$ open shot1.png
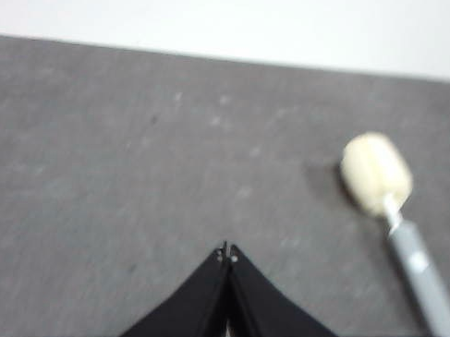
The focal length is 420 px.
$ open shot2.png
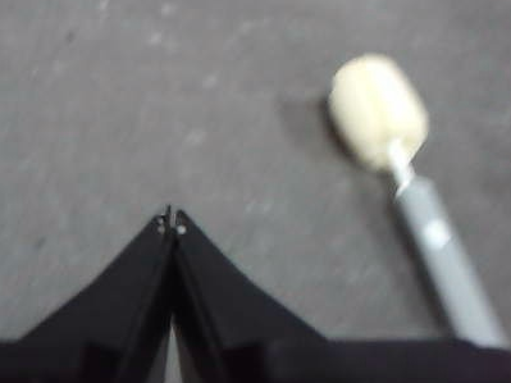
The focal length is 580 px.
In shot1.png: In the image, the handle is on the right.
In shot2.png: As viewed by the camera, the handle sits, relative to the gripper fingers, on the right.
